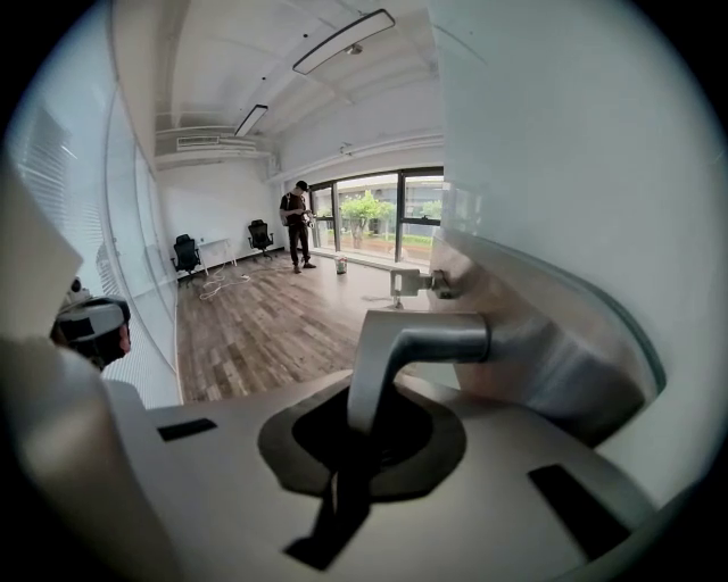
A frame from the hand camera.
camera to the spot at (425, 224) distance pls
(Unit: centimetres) 269.3
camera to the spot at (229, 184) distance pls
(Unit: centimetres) 329.1
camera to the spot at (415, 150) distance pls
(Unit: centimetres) 214.9
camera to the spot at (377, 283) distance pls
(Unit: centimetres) 261.7
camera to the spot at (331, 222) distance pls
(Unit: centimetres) 401.4
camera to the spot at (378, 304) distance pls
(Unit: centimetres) 207.9
